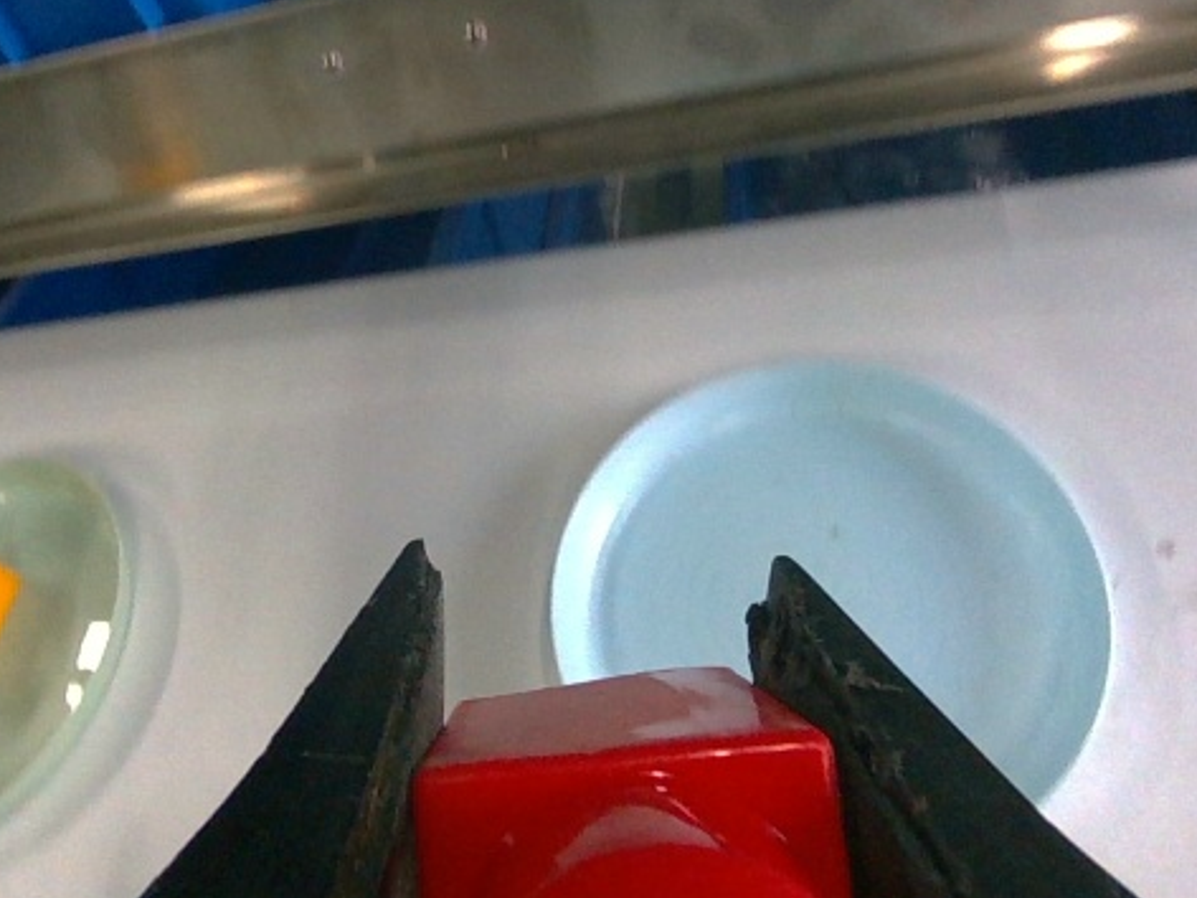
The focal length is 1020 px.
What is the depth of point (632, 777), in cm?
7.5
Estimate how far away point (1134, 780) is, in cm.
30.1
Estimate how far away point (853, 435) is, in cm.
38.7
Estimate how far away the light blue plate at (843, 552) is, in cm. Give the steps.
Physical size ≈ 17.9 cm
Opposite edges: (588, 487), (1109, 620)
Size in the image = √((1109 − 588)² + (620 − 487)²) = 538 px
Distance from the camera = focal length × physical size / size in the image = 1020 × 17.9 / 538 = 33.9 cm
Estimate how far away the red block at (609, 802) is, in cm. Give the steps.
Physical size ≈ 3.2 cm
Opposite edges: (414, 802), (840, 802)
Size in the image = 840 − 414 = 426 px
Distance from the camera = focal length × physical size / size in the image = 1020 × 3.2 / 426 = 7.7 cm
